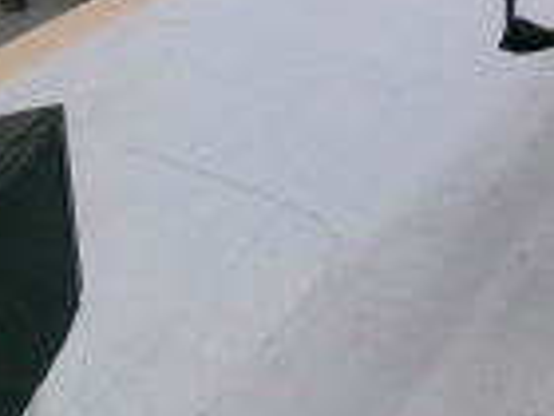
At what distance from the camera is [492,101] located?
1.468 feet

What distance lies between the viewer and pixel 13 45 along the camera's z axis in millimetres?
566

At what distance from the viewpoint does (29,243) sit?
0.088 m

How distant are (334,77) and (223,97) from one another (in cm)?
6.3

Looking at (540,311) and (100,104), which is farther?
(100,104)

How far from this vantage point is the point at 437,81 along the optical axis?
1.526 feet

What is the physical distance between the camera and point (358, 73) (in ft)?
1.567

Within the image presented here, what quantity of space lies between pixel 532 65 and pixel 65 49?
0.903ft

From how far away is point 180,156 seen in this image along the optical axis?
1.384 ft

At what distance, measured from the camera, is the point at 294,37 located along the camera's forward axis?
516 mm

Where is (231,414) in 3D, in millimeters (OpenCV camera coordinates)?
(-15, 68, 301)

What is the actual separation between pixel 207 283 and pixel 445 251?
9.8 centimetres

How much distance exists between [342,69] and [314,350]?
208 mm

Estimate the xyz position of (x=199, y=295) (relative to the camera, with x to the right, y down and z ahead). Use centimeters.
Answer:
(-3.0, 3.3, 34.6)

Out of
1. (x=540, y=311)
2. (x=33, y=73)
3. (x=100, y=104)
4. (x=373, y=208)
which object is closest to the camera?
(x=540, y=311)

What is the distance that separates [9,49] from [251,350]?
12.96 inches

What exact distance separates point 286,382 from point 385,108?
18.5 centimetres

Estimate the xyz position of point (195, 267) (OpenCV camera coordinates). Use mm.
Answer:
(-32, 23, 358)

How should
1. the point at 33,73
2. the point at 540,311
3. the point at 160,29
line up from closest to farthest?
the point at 540,311 → the point at 33,73 → the point at 160,29

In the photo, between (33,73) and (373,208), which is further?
(33,73)

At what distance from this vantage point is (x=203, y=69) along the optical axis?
0.489 meters

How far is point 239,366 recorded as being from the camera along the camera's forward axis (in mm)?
317
